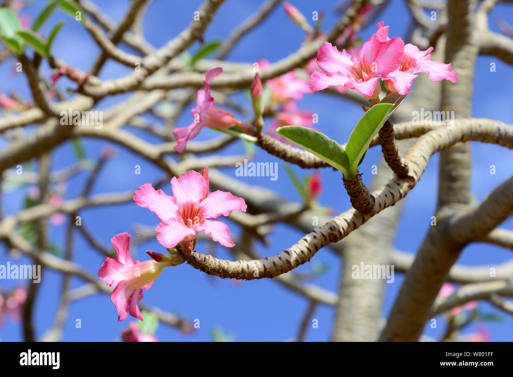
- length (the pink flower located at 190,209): 54 millimetres.
